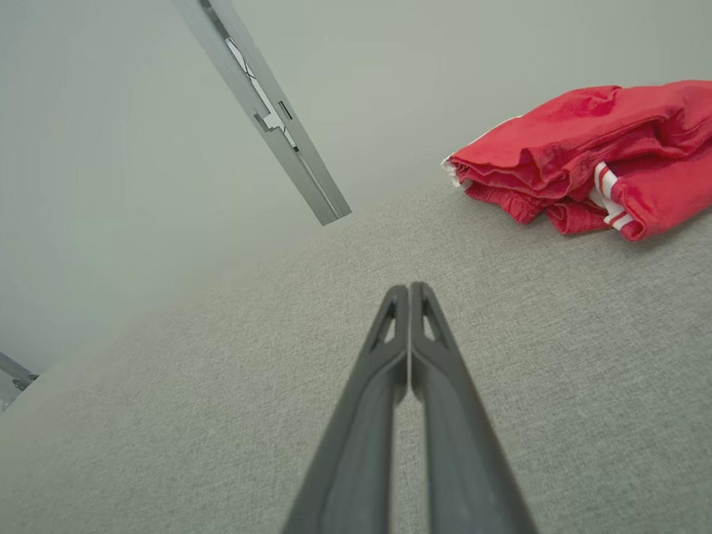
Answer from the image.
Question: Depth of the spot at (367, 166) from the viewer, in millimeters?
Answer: Roughly 751 mm

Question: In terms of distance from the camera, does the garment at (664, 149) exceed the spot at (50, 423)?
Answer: No

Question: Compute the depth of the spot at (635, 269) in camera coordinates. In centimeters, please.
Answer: Roughly 20.2 cm

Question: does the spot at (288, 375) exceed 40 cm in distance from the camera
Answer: No

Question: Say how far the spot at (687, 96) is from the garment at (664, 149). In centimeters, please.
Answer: Roughly 4.4 cm

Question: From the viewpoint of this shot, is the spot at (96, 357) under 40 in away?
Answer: Yes

